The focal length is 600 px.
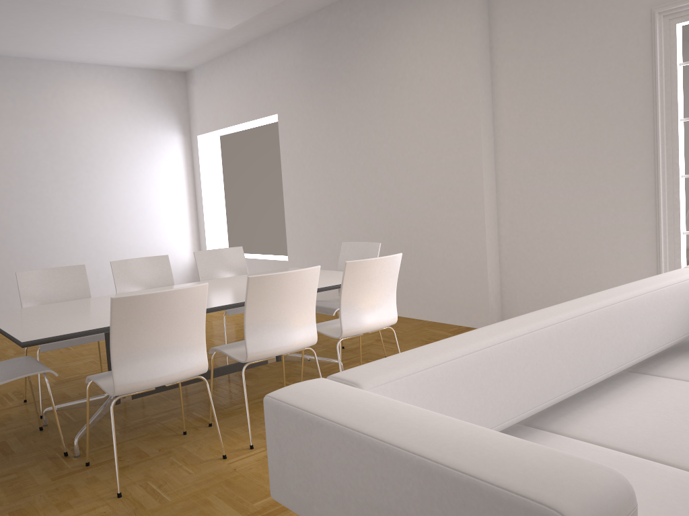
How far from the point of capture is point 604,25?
460 centimetres

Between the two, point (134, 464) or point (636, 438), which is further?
point (134, 464)

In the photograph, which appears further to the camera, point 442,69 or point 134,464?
point 442,69

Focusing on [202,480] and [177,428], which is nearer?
[202,480]

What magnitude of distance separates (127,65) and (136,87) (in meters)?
0.34

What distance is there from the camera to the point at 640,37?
4405 millimetres

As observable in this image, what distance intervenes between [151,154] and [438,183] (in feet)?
17.5

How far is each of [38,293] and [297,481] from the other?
3634 millimetres

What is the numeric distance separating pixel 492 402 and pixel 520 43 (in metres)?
4.26

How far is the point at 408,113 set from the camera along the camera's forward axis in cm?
601

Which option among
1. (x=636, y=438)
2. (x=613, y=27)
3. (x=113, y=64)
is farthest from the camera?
(x=113, y=64)

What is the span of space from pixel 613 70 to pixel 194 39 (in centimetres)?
537

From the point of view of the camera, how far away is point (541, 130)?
16.7 feet

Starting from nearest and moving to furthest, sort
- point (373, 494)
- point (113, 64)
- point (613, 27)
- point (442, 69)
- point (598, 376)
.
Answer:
point (373, 494), point (598, 376), point (613, 27), point (442, 69), point (113, 64)

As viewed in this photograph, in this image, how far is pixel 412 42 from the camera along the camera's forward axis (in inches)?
231

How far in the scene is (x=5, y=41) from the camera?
736 centimetres

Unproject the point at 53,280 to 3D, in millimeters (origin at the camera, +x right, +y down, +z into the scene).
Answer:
(-2138, 257, 4383)

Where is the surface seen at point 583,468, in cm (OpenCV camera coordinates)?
(37, 35, 93)

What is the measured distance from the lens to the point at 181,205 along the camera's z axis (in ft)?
31.7

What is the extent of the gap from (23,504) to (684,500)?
2681mm

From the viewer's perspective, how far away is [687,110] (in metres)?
4.26

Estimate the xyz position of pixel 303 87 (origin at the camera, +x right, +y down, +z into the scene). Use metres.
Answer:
(-0.51, -1.94, 7.30)

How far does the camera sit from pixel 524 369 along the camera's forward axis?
1.80 m
